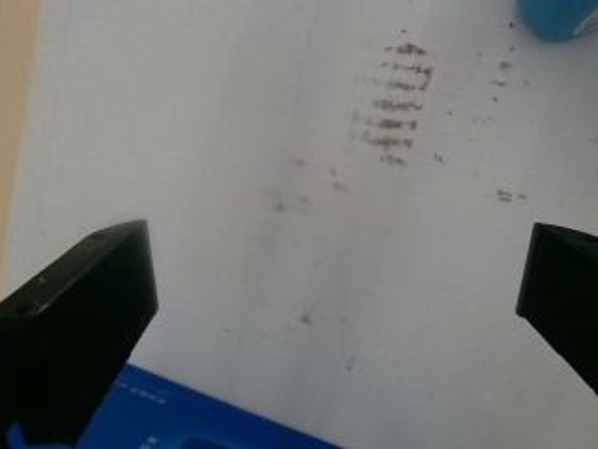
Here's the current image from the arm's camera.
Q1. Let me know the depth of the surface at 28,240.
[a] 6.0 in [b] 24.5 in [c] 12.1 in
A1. [c] 12.1 in

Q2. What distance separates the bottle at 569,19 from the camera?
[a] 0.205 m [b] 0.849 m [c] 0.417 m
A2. [a] 0.205 m

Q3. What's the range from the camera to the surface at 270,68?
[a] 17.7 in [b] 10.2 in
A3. [b] 10.2 in

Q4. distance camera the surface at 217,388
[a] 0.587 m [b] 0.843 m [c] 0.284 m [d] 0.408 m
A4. [c] 0.284 m

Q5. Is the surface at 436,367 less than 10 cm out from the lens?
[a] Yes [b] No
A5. [b] No

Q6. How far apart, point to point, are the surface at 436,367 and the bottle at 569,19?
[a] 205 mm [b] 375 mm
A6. [a] 205 mm

